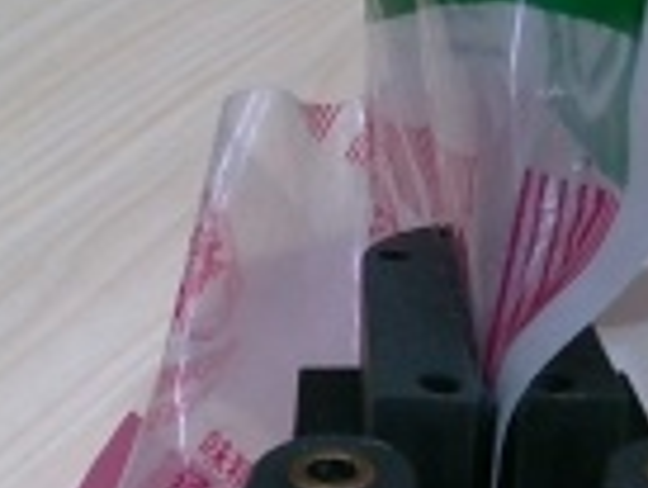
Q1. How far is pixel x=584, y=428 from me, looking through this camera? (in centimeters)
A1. 8.1 cm

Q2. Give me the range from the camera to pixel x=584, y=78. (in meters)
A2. 0.088 m

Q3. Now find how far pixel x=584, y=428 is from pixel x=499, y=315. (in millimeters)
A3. 14 mm

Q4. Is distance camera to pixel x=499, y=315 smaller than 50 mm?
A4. no

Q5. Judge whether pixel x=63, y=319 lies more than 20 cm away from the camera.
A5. yes

